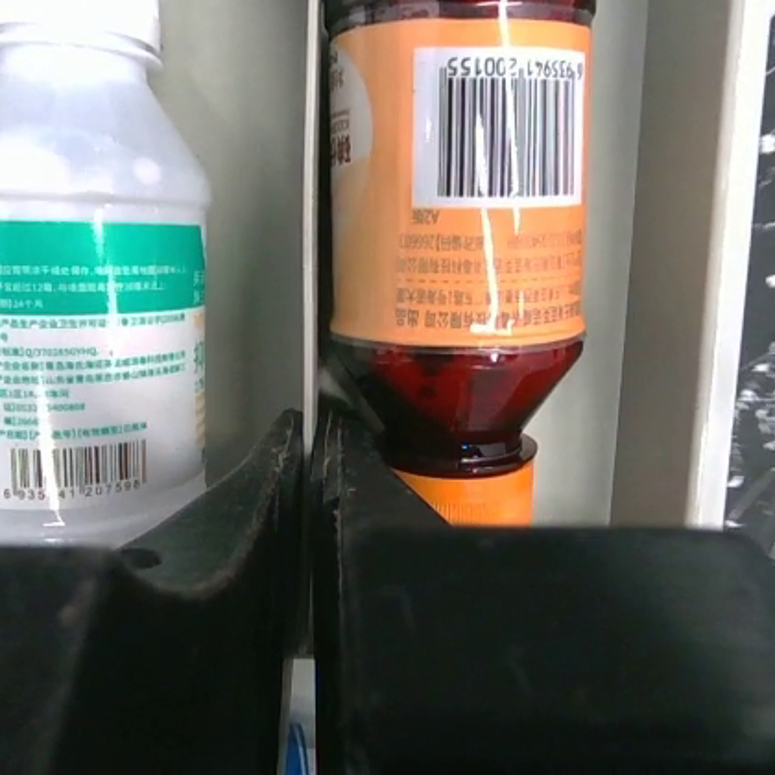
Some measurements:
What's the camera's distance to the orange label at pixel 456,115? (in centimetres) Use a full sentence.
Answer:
From the viewpoint of this photo, the orange label at pixel 456,115 is 10.5 centimetres away.
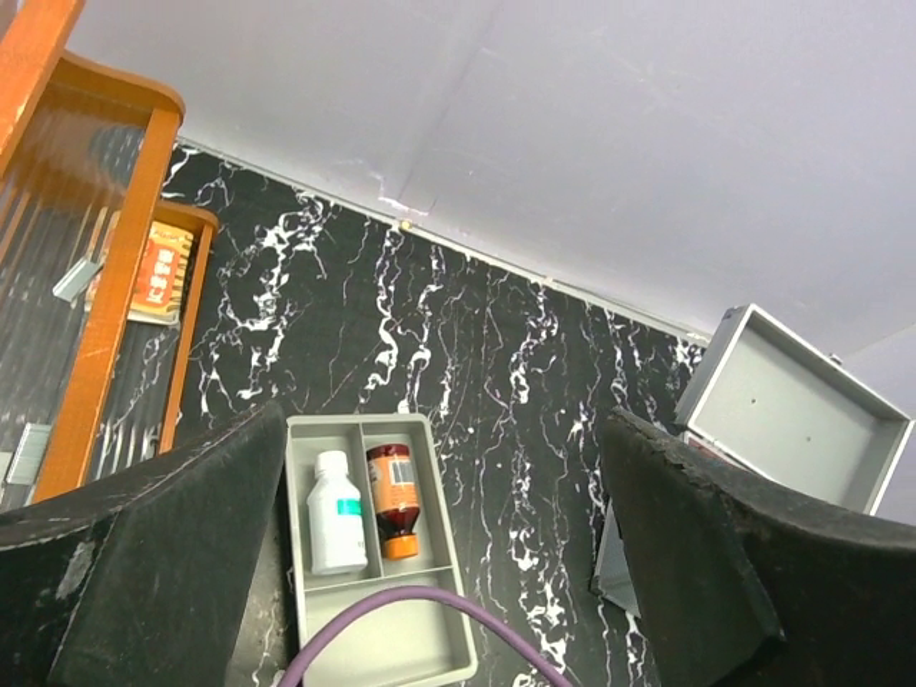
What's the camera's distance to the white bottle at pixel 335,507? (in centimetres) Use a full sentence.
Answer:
From the viewpoint of this photo, the white bottle at pixel 335,507 is 46.8 centimetres away.
